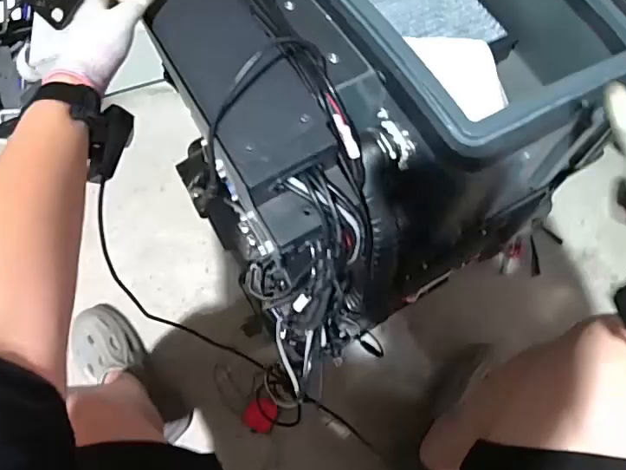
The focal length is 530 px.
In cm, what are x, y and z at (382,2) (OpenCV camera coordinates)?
(9.9, -31.9, 67.6)

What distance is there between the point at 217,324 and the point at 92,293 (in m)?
0.27

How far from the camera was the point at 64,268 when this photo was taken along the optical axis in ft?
1.09

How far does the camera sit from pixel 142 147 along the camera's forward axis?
1.07m

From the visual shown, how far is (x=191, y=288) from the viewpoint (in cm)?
97.0

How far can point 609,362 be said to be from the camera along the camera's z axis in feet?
1.46

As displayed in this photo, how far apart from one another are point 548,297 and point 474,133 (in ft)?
2.15

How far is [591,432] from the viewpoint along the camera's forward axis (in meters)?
0.42

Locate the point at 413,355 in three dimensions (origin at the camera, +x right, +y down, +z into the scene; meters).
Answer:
(0.189, 0.219, 0.959)

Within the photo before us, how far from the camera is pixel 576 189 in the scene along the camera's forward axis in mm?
1006

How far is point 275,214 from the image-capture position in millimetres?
446

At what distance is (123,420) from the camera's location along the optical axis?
46.7 cm

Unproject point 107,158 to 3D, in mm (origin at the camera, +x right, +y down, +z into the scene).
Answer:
(-178, -71, 440)

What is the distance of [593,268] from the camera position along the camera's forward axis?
3.190 feet
